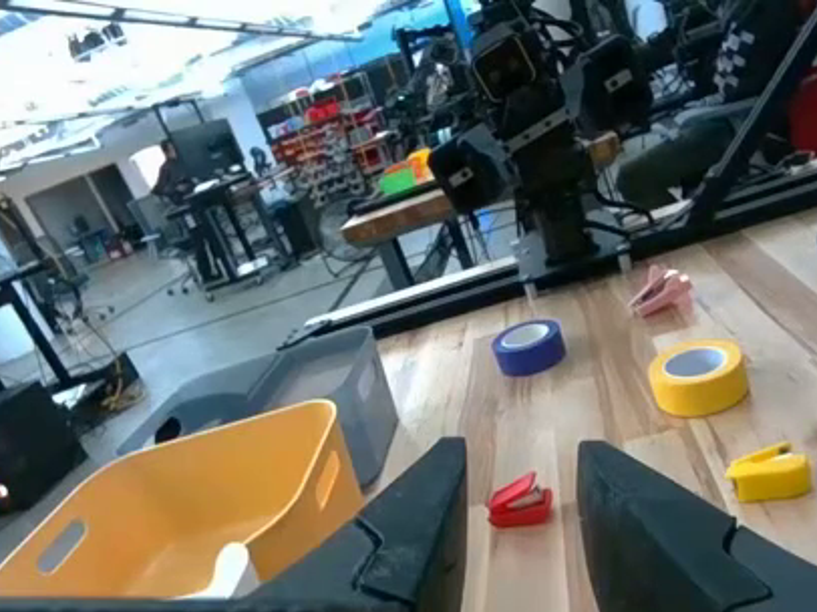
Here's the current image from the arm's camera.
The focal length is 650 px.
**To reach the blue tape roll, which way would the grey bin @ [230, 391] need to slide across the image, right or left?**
Right.

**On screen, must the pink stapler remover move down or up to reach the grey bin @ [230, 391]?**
Down.

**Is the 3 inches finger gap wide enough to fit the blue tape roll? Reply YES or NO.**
YES.

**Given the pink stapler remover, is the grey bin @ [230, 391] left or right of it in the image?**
Left.

